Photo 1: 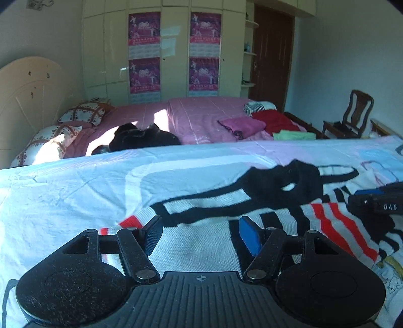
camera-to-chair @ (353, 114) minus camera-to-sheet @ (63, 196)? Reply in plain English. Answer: The chair @ (353, 114) is farther by 1.59 m.
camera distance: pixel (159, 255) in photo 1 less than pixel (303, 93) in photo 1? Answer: Yes.
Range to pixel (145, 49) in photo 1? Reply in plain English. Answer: Its depth is about 1.83 m.
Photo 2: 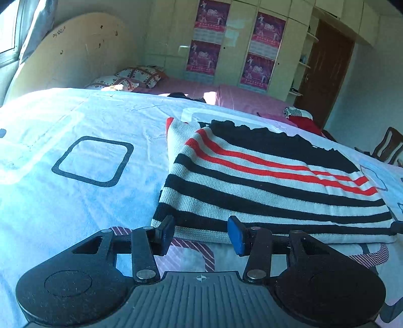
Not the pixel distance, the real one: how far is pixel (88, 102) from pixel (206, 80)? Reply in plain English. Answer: Best guess: 2.28 m.
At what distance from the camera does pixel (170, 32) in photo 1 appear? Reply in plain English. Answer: The depth is 1.77 m.
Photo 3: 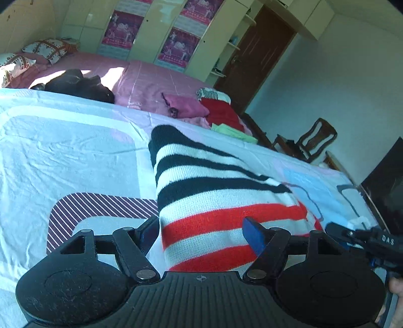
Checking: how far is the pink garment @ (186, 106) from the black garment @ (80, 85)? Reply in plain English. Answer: The distance is about 0.57 m.
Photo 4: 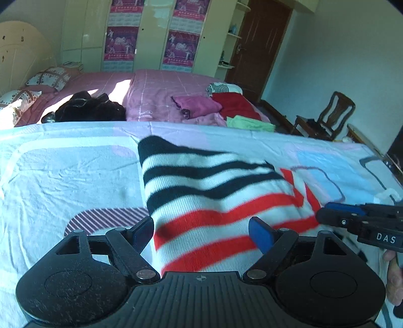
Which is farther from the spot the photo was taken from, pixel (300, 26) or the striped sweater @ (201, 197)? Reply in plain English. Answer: That would be pixel (300, 26).
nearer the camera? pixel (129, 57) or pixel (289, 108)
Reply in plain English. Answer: Pixel (129, 57).
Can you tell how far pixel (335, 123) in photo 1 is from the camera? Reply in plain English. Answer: 1.87 m, roughly.
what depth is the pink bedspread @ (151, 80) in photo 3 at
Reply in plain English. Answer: It's about 1.13 m away.
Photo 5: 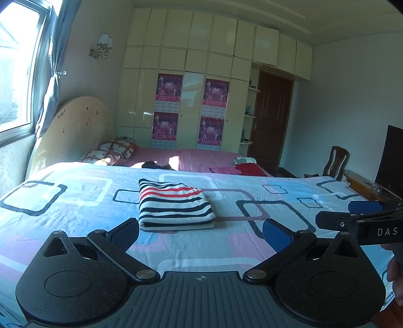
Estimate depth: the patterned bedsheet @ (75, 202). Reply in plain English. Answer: I'd say 0.53 m.
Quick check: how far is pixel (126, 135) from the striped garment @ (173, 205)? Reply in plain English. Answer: Looks like 2.68 m.
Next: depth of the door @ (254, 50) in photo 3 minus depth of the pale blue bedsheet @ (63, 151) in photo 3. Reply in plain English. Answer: 2.39 m, approximately.
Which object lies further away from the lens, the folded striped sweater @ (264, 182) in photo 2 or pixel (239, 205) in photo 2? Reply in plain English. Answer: Farther: the folded striped sweater @ (264, 182) in photo 2
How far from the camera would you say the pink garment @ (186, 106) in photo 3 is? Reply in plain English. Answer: Depth: 0.99 m.
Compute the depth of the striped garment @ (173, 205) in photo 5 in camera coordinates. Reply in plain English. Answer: 0.56 m.
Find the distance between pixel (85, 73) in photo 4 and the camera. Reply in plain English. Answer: 1.40 m or so.
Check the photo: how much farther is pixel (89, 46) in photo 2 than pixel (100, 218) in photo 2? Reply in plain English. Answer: Roughly 0.77 m farther from the camera.
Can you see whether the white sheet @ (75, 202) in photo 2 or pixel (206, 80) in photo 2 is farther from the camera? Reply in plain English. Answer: Pixel (206, 80) in photo 2 is deeper.
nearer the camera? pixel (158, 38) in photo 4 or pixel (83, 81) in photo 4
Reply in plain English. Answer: Pixel (83, 81) in photo 4 is closest.
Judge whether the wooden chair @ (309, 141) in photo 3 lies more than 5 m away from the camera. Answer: No.
